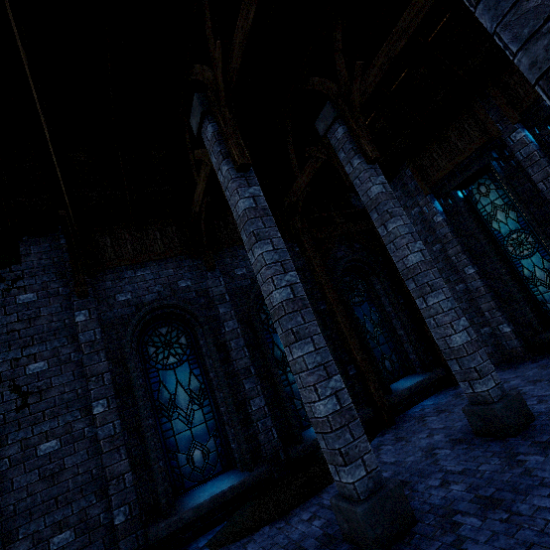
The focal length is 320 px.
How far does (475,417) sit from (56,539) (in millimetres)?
7464

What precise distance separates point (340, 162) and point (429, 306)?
3.79 m

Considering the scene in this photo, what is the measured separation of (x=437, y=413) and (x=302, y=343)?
536cm

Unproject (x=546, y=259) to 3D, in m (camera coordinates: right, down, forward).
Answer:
(7.38, -0.43, 8.66)

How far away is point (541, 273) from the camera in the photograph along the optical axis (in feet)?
29.0

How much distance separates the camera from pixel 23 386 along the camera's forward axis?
6108 mm

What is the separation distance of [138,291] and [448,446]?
23.5ft

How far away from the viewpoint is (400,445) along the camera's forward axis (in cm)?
671

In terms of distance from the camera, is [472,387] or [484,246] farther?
[484,246]

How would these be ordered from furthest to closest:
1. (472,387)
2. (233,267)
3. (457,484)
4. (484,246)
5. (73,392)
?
(484,246) → (233,267) → (73,392) → (472,387) → (457,484)

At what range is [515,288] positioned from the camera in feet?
30.1

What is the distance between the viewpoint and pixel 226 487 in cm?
636

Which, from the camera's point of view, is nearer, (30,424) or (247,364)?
(30,424)

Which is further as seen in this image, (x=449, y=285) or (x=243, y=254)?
(x=449, y=285)

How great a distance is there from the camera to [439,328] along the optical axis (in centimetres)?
591

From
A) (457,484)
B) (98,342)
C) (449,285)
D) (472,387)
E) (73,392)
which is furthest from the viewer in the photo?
(449,285)

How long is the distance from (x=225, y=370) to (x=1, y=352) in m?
4.45

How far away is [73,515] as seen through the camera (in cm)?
566

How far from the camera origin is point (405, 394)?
8729mm

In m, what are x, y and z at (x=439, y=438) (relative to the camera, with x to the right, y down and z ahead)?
(3.20, 3.17, 6.26)

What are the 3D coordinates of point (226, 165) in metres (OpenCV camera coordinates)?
(-0.82, -1.87, 5.35)

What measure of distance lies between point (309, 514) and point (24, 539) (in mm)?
4733

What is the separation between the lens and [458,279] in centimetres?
1047
